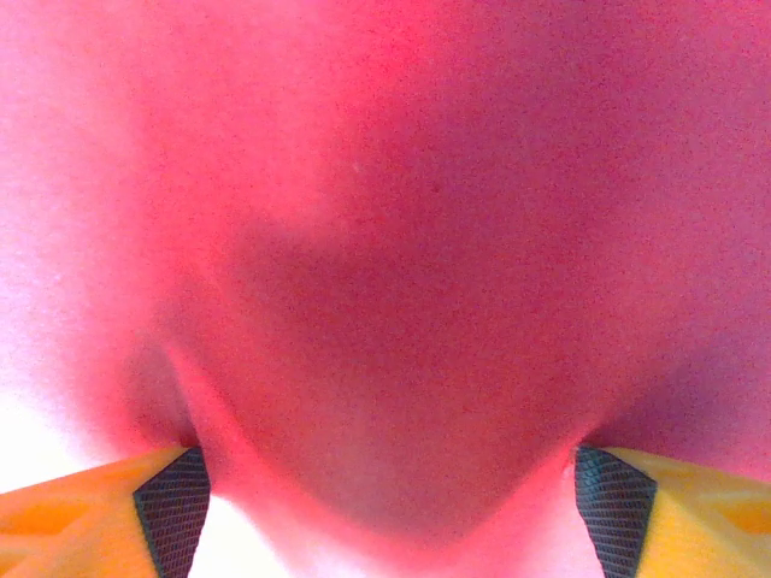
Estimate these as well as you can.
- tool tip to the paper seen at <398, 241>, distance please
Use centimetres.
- 4.7 centimetres
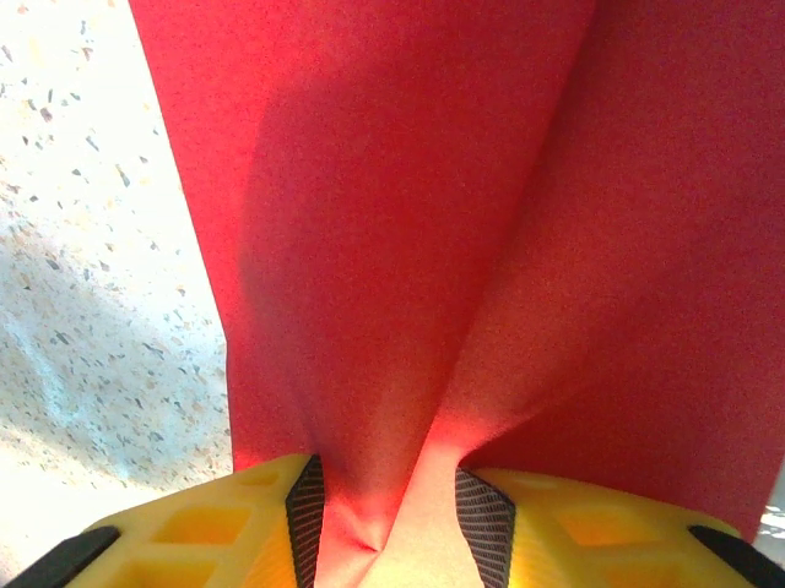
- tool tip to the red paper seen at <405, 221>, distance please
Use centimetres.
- 5.1 centimetres
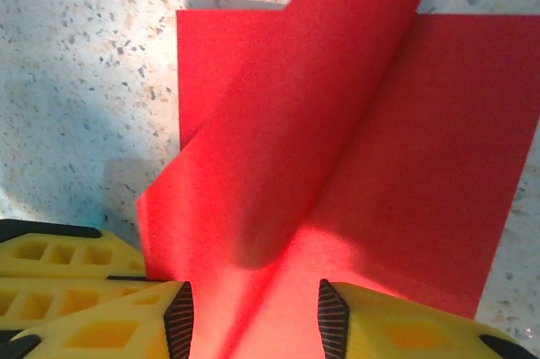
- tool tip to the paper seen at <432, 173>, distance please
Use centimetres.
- 5.4 centimetres
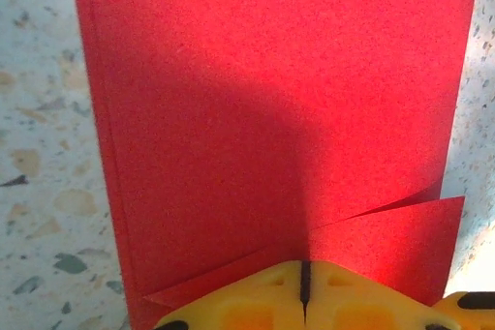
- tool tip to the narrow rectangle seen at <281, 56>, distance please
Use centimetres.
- 5.5 centimetres
